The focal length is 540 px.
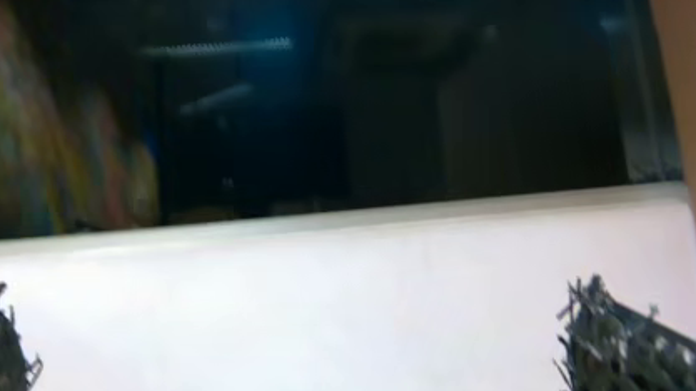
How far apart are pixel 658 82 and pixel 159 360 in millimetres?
723

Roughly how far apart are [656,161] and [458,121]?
0.262 meters

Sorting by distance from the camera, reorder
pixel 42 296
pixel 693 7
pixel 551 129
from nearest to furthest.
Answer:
pixel 42 296, pixel 693 7, pixel 551 129

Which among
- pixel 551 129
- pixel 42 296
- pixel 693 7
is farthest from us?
pixel 551 129

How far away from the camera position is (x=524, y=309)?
703mm

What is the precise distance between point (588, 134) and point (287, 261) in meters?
0.443

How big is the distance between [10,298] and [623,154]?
0.801 meters

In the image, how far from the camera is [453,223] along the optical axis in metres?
0.698

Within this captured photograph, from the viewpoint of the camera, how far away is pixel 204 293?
638 millimetres

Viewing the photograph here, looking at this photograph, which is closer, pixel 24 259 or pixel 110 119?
pixel 24 259

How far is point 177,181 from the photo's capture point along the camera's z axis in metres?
0.706

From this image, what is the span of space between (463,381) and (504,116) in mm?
351

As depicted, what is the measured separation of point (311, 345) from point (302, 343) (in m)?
0.010

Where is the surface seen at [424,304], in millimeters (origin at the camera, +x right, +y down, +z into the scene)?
(91, 132, 682)

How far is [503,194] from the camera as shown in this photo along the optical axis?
750 millimetres

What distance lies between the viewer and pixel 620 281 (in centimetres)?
72.5

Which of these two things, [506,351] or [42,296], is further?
[506,351]

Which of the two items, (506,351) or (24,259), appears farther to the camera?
(506,351)

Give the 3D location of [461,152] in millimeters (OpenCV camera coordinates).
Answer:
(152, -59, 758)

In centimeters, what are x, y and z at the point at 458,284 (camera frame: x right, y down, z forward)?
(13.2, 10.8, 69.2)

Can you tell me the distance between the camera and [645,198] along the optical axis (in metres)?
0.742

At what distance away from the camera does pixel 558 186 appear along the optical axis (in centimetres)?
76.1

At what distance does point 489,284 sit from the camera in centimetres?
69.8
